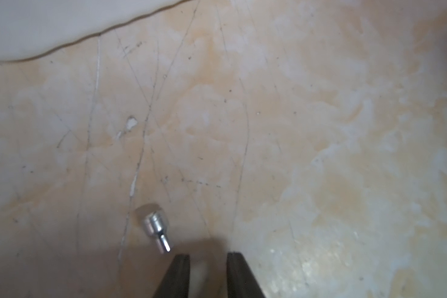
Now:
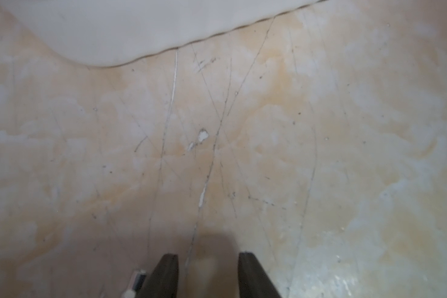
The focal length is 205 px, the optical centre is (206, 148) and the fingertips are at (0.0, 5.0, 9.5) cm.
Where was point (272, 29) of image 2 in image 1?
[200, 8]
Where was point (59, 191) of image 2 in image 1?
out of view
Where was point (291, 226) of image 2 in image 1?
[226, 202]
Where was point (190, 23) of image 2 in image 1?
[103, 8]
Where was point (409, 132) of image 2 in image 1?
[337, 99]
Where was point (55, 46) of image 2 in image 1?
out of view
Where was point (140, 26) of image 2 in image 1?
[35, 11]
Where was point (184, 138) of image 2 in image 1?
[111, 128]
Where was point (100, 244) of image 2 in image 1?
[23, 249]
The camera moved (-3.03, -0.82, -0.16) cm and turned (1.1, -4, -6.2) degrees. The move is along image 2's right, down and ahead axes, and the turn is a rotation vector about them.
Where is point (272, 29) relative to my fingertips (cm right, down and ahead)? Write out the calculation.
Match in image 1: (200, 8)
Lens distortion: small
Corrected for the turn = (200, 8) rotated by (-1.1, 4, 6.2) degrees = (229, 14)
Disparity in x = 229 - 272 = -43 px
Pixels from centre = 229 - 206 = 23 px
Depth = (focal length * move right - pixels from centre * move ahead) / disparity = (205 * (-3.03) - 23 * (-0.16)) / (-43) = (-621.15 - (-3.68)) / (-43) = -617.47 / (-43) = 14.4 cm
Right of the camera ≈ 4.6 cm
Down from the camera ≈ -7.9 cm
Offset = (right, down, depth) - fingertips = (4.6, -7.9, 14.4) - (0.0, 5.0, 9.5) = (4.6, -12.9, 4.9) cm
Between the fingers? no
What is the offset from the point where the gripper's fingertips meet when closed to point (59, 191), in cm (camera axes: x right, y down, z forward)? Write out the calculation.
Match in image 1: out of view, so can't triangulate
Depth by eye ≈ 10.8 cm
Right of the camera = (x - centre x) * depth / focal length = (59 - 206) * 10.8 / 205 = -7.7 cm
Down from the camera = (y - centre y) * depth / focal length = (191 - 148) * 10.8 / 205 = 2.3 cm
Offset = (right, down, depth) - fingertips = (-7.7, 2.3, 10.8) - (0.0, 5.0, 9.5) = (-7.7, -2.7, 1.3) cm
Between the fingers? no
